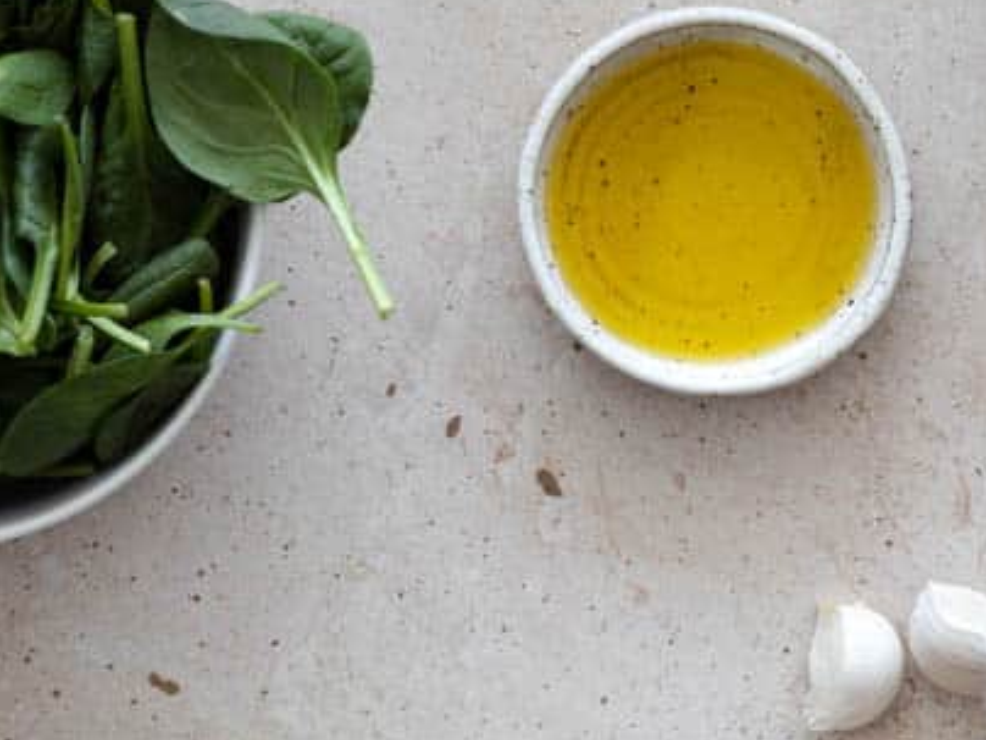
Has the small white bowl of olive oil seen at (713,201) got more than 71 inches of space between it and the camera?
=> Nope
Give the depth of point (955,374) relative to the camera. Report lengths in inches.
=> 33.7
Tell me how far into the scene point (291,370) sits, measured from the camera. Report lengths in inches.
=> 33.4
